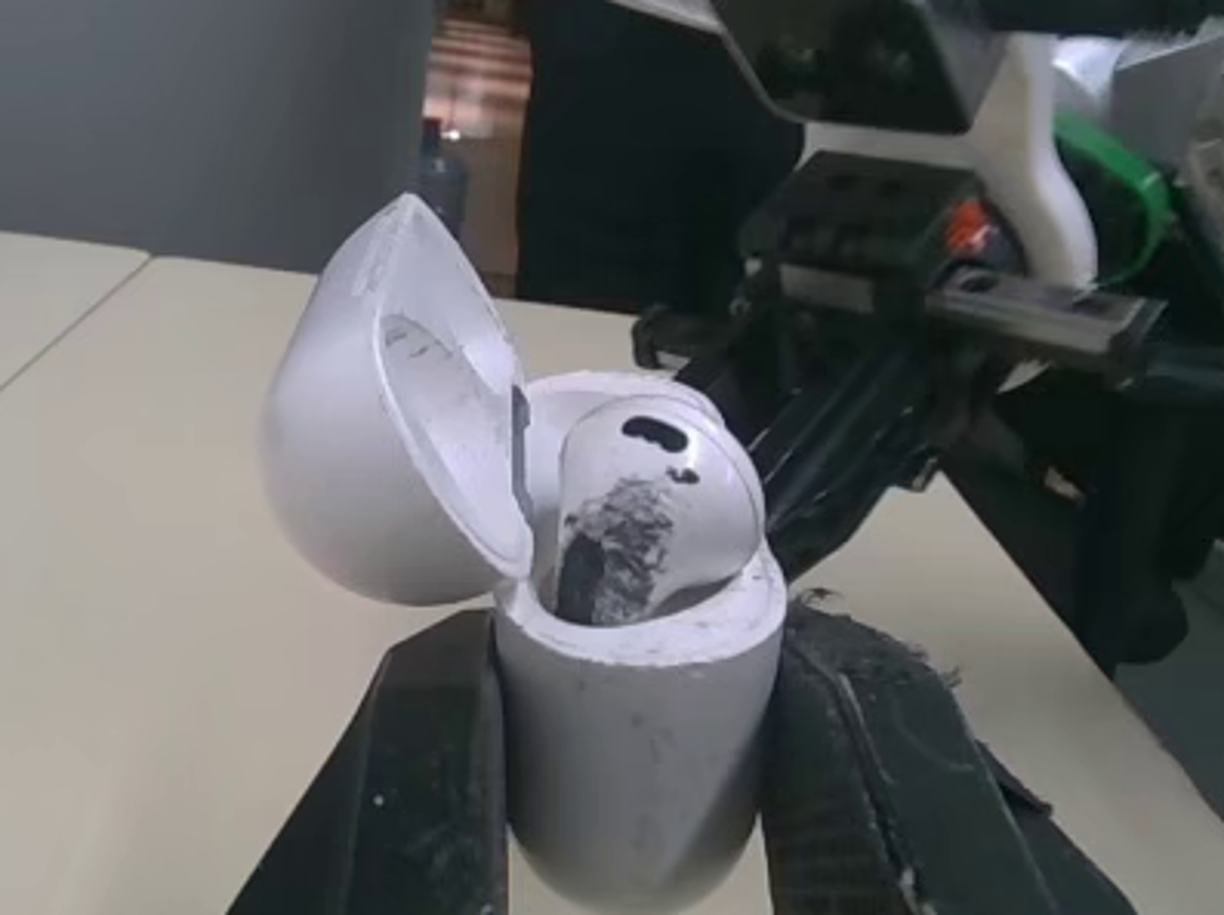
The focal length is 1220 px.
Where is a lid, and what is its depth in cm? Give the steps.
Position in the image: (396, 405)
Edge pixels: (266, 406), (519, 394)
Size in the image = √((519 - 266)² + (406 - 394)²) = 253 px
Physical size ≈ 1.8 cm
Depth = focal length × physical size / size in the image = 1220 × 1.8 / 253 = 8.7 cm
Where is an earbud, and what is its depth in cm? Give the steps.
Position in the image: (658, 482)
Edge pixels: (562, 511), (763, 511)
Size in the image = 763 - 562 = 201 px
Physical size ≈ 1.4 cm
Depth = focal length × physical size / size in the image = 1220 × 1.4 / 201 = 8.5 cm
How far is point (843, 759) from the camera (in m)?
0.07
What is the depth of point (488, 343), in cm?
9.2
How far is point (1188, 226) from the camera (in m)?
0.26
